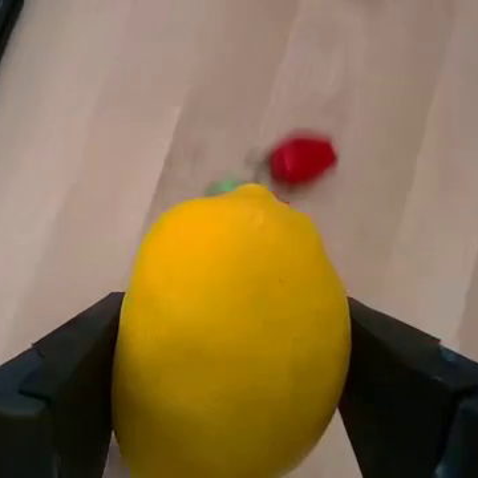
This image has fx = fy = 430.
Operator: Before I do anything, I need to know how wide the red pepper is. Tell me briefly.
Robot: It measures about 3.6 centimetres.
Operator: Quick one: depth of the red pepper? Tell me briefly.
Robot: Around 23.2 centimetres.
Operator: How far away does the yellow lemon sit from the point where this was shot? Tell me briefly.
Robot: That's 7.2 centimetres.
